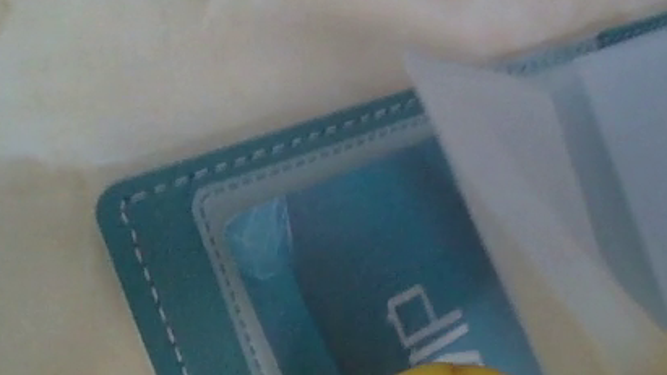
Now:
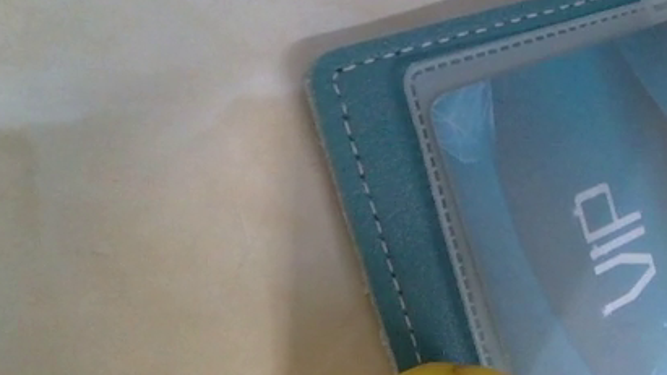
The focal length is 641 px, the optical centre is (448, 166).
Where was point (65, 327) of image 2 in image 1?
[94, 343]
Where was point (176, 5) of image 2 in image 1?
[216, 77]
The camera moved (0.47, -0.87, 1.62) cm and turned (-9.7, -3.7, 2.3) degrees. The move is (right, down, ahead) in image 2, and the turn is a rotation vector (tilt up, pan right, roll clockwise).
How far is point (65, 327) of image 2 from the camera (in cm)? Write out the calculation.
Same point in image 1: (94, 343)
Lens distortion: small
Corrected for the turn = (94, 343) rotated by (9.7, 3.7, -2.3) degrees = (161, 239)
Disparity in x = 161 − 65 = 96 px
Pixels from centre = 161 − 448 = -287 px
Depth = (focal length × move right − pixels from centre × move ahead) ÷ disparity = (641 × 0.47 − (-287) × 1.62) ÷ 96 = (301.27 − (-464.94)) ÷ 96 = 766.21 ÷ 96 = 8.0 cm
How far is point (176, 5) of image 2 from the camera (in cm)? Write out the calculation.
Same point in image 1: (216, 77)
Lens distortion: small
Corrected for the turn = (216, 77) rotated by (9.7, 3.7, -2.3) degrees = (249, -25)
Disparity in x = 249 − 176 = 73 px
Pixels from centre = 249 − 448 = -199 px
Depth = (focal length × move right − pixels from centre × move ahead) ÷ disparity = (641 × 0.47 − (-199) × 1.62) ÷ 73 = (301.27 − (-322.38)) ÷ 73 = 623.65 ÷ 73 = 8.5 cm
